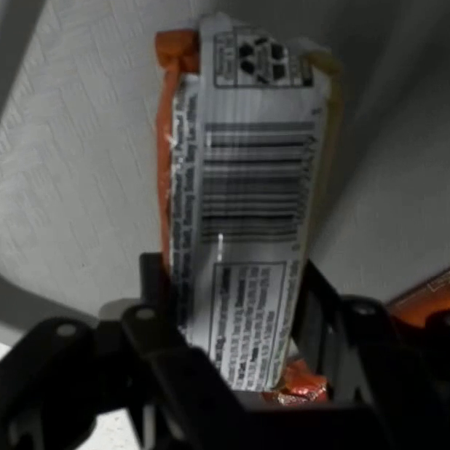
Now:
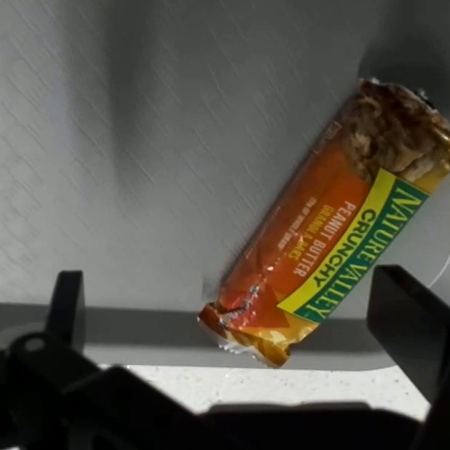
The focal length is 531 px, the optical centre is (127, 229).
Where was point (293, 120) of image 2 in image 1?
[423, 253]
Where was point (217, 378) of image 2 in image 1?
hidden
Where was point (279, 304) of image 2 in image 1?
hidden
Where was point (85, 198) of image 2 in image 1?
hidden
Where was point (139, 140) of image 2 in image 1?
hidden
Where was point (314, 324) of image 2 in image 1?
hidden
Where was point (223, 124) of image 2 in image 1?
[363, 236]
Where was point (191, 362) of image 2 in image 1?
hidden
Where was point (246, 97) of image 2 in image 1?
[394, 221]
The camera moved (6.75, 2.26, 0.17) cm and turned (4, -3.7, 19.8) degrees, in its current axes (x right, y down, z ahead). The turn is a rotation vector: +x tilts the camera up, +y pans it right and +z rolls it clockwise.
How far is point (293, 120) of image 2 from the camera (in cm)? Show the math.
In image 1: (423, 253)
Lens distortion: small
Corrected for the turn = (423, 253) rotated by (-4, 3.7, -19.8) degrees = (465, 179)
Shift in x = 465 - 293 = 172 px
Pixels from centre = 465 - 127 = 338 px
Depth = (focal length * move right - pixels from centre * move ahead) / shift = (531 * 6.75 - 338 * 0.17) / 172 = (3584.25 - 57.46) / 172 = 3526.79 / 172 = 20.5 cm
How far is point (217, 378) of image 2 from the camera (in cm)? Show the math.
In image 1: hidden, so can't triangulate
Depth by eye ~ 27.1 cm
